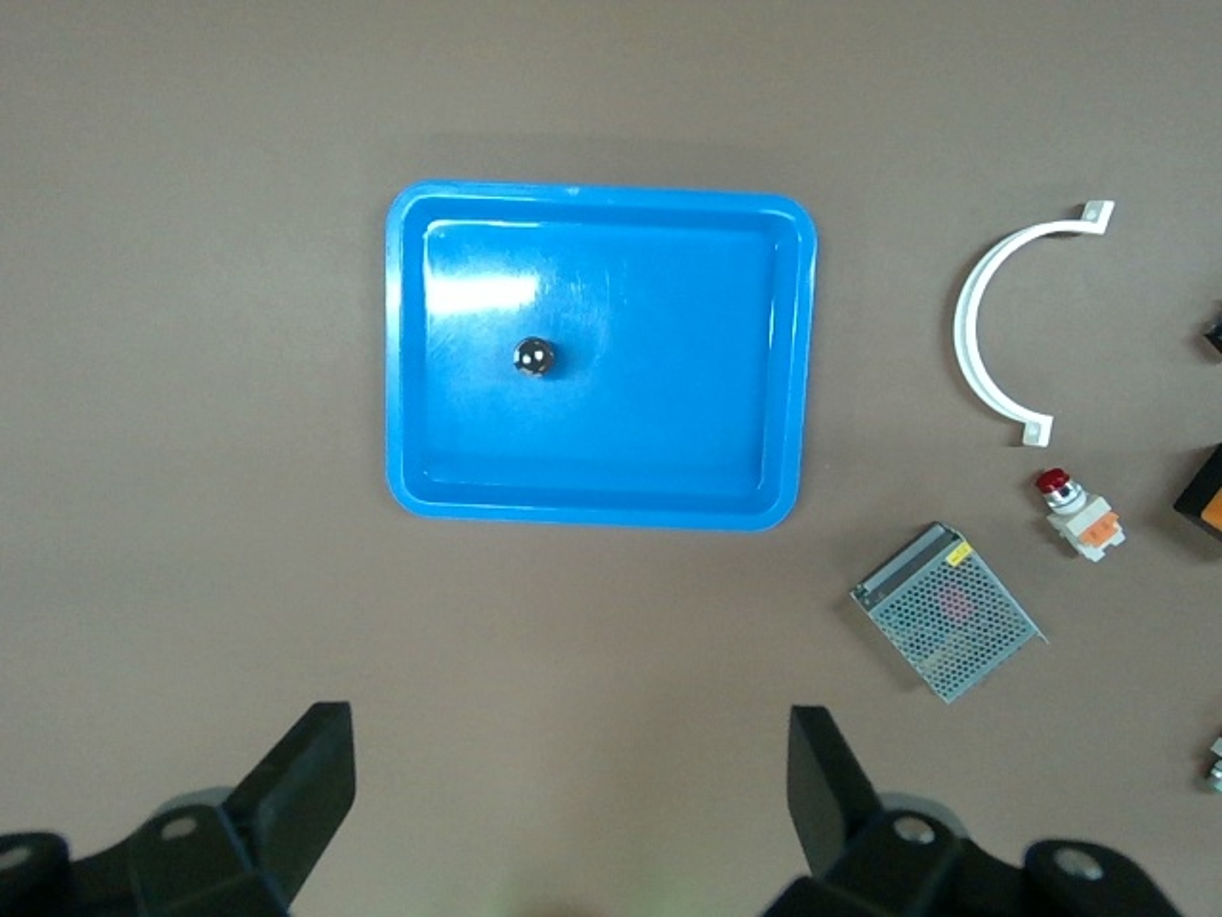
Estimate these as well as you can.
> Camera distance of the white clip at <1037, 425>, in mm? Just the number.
603
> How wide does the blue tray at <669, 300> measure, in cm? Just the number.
33.2
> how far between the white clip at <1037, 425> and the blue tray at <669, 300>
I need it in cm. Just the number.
31.9
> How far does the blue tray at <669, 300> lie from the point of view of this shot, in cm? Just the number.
60.4
